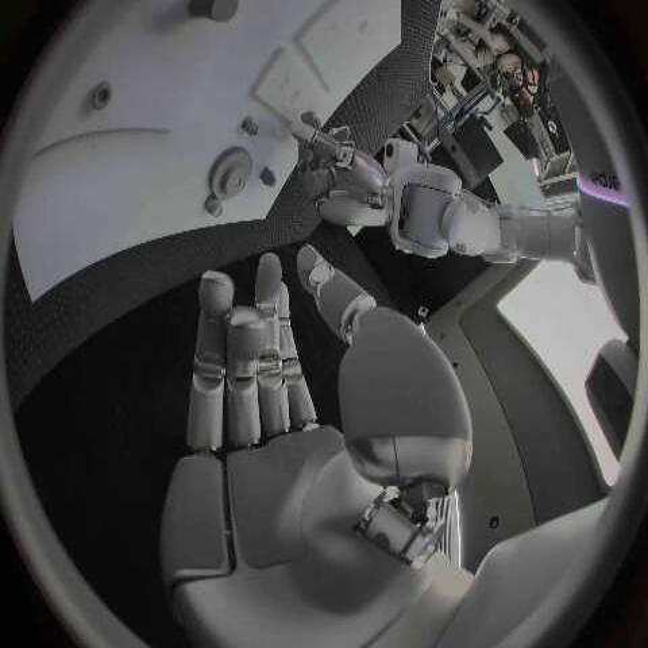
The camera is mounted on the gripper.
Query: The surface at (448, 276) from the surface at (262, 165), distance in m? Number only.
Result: 2.719
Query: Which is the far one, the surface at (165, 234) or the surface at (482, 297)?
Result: surface at (482, 297)
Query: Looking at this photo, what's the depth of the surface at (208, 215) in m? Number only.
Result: 0.211
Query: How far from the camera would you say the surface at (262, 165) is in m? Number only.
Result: 0.225
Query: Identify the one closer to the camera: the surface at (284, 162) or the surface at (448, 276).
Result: surface at (284, 162)
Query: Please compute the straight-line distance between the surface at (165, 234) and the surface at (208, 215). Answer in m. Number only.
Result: 0.067
